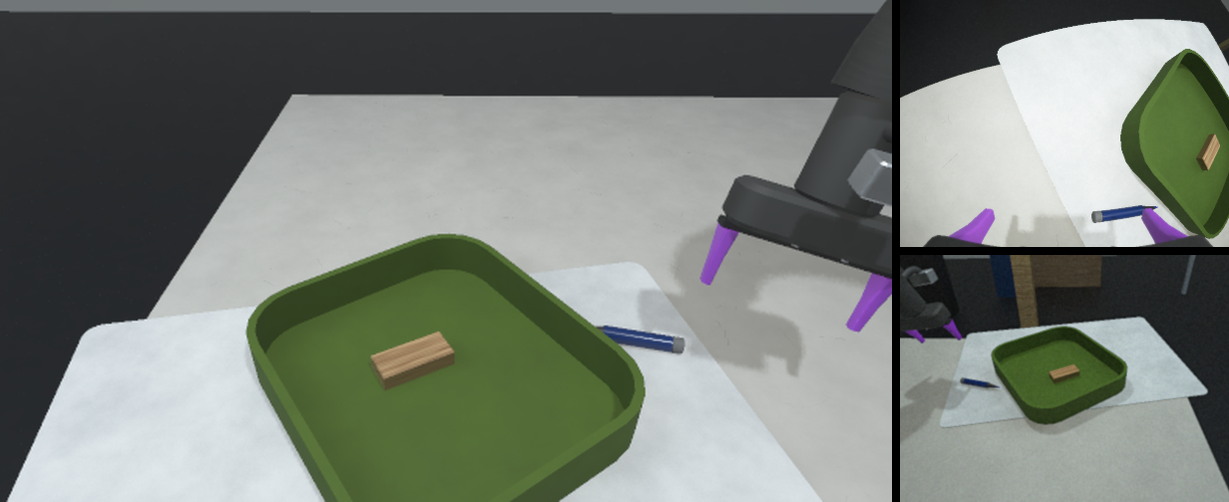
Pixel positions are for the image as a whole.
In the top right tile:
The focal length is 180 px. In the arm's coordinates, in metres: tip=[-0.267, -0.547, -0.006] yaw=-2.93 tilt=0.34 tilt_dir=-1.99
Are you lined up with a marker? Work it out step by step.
Marker: at (1118, 213)
Going straight down, the gripper lands at: (1052, 193)
Gap right in the picture ≈ 0.080 m
Gap up in the picture ≈ -0.027 m
Picture right, in the arm's axes = (cos(yaw), sin(yaw)) = (cos(-2.93), sin(-2.93)) = (-0.978, -0.210)
Picture up, in the arm's axes = (-sin(yaw), cos(yaw)) = (0.210, -0.978)
Move = gap right * picture right + gap up * picture up = 0.080 * (-0.978, -0.210) + (-0.027) * (0.210, -0.978) = (-0.084, 0.010) m
Goal = tip + move = (-0.267, -0.547) + (-0.084, 0.010) = (-0.351, -0.537) m
Length of the move = sqrt((-0.084)^2 + 0.010^2) = 0.085 m
Lined up (within 0.02 m)? 0.085 >= 0.02, so no
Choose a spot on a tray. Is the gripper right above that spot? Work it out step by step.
Tray: at (1183, 141)
Going straight down, the gripper lands at: (1052, 193)
Gap right in the picture ≈ 0.211 m
Gap up in the picture ≈ 0.068 m
Picture right, in the arm's axes = (cos(yaw), sin(yaw)) = (cos(-2.93), sin(-2.93)) = (-0.978, -0.210)
Picture up, in the arm's axes = (-sin(yaw), cos(yaw)) = (0.210, -0.978)
Move = gap right * picture right + gap up * picture up = 0.211 * (-0.978, -0.210) + 0.068 * (0.210, -0.978) = (-0.192, -0.111) m
Goal = tip + move = (-0.267, -0.547) + (-0.192, -0.111) = (-0.459, -0.658) m
Length of the move = sqrt((-0.192)^2 + (-0.111)^2) = 0.222 m
Lined up (within 0.02 m)? 0.222 >= 0.02, so no
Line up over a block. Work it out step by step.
Block: at (1208, 152)
Going straight down, the gripper lands at: (1052, 193)
Gap right in the picture ≈ 0.263 m
Gap up in the picture ≈ 0.048 m
Picture right, in the arm's axes = (cos(yaw), sin(yaw)) = (cos(-2.93), sin(-2.93)) = (-0.978, -0.210)
Picture up, in the arm's axes = (-sin(yaw), cos(yaw)) = (0.210, -0.978)
Move = gap right * picture right + gap up * picture up = 0.263 * (-0.978, -0.210) + 0.048 * (0.210, -0.978) = (-0.247, -0.102) m
Goal = tip + move = (-0.267, -0.547) + (-0.247, -0.102) = (-0.514, -0.649) m
Length of the move = sqrt((-0.247)^2 + (-0.102)^2) = 0.267 m
Lined up before moving (within 0.02 m)? 0.267 >= 0.02, so no
